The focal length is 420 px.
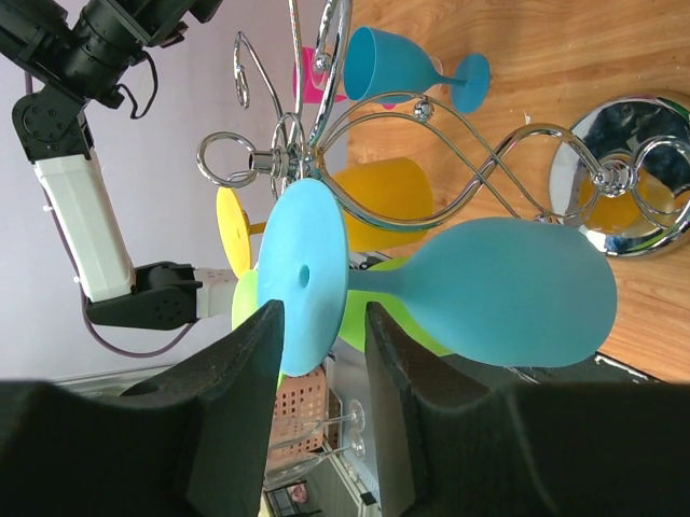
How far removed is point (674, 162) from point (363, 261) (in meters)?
0.48

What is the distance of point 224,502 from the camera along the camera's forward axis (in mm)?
77

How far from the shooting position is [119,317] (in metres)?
0.51

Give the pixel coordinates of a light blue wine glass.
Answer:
[507,291]

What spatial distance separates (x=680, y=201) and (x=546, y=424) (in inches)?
15.21

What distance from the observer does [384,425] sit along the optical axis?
0.282 ft

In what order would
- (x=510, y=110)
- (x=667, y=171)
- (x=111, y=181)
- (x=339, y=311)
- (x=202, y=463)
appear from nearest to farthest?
(x=202, y=463), (x=339, y=311), (x=667, y=171), (x=510, y=110), (x=111, y=181)

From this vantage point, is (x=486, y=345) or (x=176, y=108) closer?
(x=486, y=345)

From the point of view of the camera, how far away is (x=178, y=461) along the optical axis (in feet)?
0.18

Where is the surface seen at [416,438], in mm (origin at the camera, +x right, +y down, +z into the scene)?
(9, 23, 52)

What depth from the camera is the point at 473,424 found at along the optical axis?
0.04 meters

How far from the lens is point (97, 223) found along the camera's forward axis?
475mm

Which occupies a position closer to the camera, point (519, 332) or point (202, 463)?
point (202, 463)

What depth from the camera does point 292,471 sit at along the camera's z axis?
2.804 feet

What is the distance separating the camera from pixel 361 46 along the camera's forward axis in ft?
1.62

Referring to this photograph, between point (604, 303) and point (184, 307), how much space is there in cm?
47.1

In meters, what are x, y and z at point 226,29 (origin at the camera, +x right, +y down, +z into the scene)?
(-0.225, -0.442, 0.813)

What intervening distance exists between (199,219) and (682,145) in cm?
79.2
